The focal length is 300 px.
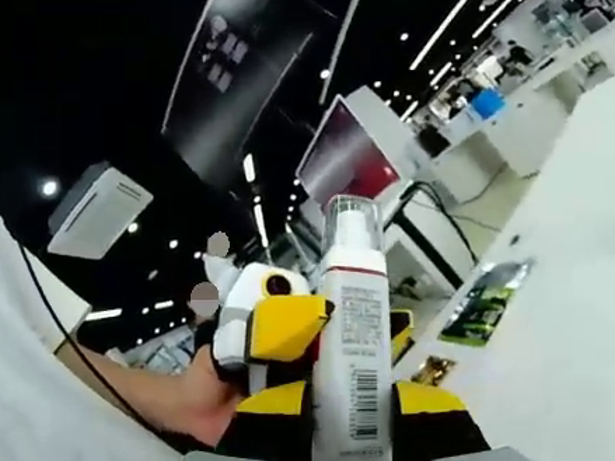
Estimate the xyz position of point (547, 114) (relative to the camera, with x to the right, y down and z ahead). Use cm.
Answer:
(206.3, -112.0, 185.2)

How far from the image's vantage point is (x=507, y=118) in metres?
2.138

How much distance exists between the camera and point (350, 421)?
0.087 metres

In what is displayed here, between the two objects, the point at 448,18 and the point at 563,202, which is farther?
the point at 448,18

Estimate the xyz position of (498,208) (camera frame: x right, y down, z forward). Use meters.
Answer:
(1.866, -0.260, 2.497)

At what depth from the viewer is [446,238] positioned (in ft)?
6.392

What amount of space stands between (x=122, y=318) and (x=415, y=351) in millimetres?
5726

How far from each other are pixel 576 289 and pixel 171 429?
440 millimetres

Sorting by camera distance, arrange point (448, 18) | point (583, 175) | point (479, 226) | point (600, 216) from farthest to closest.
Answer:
point (448, 18)
point (479, 226)
point (583, 175)
point (600, 216)

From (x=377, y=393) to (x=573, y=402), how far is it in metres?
0.196

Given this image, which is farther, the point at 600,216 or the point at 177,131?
the point at 177,131

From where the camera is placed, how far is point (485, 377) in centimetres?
24.2

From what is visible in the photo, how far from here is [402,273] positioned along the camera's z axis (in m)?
2.105

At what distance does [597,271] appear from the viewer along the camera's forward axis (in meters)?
0.202

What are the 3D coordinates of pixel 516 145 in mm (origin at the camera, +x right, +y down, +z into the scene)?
(1944, -877, 2237)

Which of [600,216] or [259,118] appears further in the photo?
[259,118]

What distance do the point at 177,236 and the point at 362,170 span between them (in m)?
4.408

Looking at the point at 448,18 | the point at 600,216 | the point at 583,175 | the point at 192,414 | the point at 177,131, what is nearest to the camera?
the point at 192,414

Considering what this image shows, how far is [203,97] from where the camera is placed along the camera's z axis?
717 millimetres

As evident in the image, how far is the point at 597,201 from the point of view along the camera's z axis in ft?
0.903

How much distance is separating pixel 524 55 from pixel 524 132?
2.664 m

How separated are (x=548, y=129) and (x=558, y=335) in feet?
9.069

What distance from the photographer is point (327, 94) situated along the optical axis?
445.1 cm
